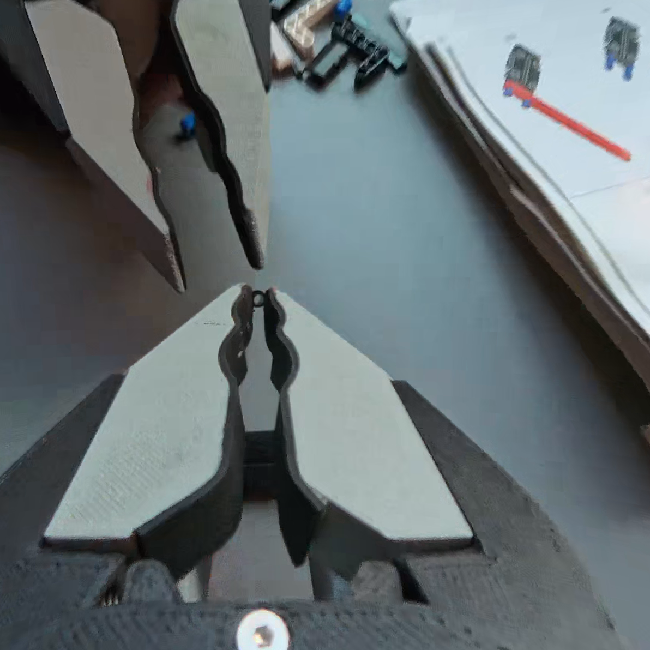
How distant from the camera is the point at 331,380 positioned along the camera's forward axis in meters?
0.10

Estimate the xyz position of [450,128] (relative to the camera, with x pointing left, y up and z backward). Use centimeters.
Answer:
(-6.1, 10.2, -24.5)

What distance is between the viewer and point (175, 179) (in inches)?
9.00

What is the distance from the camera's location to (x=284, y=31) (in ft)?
0.85

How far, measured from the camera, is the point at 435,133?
24.4 centimetres

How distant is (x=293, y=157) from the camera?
23.6 cm

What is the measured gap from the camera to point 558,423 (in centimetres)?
20.0

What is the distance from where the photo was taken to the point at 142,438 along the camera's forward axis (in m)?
0.08

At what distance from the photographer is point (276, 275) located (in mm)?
214

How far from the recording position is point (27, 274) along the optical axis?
20.6 centimetres

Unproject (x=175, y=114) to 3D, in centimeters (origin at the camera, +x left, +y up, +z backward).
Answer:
(8.7, 11.9, -24.1)

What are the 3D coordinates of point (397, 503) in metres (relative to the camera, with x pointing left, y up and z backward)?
(-0.010, -0.028, -0.071)

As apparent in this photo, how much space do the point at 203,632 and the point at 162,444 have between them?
0.03m
